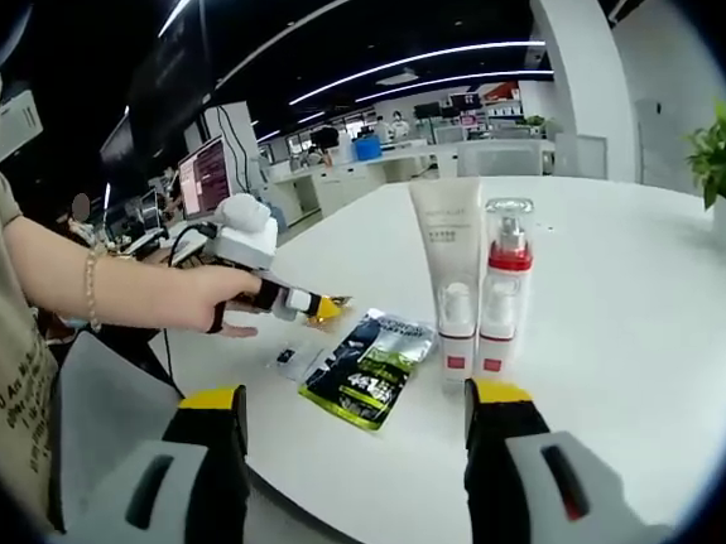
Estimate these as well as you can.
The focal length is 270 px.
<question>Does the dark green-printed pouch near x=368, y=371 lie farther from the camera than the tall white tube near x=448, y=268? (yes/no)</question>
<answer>Yes.</answer>
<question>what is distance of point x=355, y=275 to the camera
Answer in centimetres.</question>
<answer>Roughly 49.7 cm.</answer>
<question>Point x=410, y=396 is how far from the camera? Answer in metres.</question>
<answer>Roughly 0.242 m.</answer>
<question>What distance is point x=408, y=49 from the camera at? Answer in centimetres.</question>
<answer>Roughly 330.1 cm.</answer>
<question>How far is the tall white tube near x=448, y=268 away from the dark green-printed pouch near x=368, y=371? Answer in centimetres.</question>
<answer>Roughly 14.4 cm.</answer>
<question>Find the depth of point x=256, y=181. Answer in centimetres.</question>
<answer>Roughly 365.1 cm.</answer>
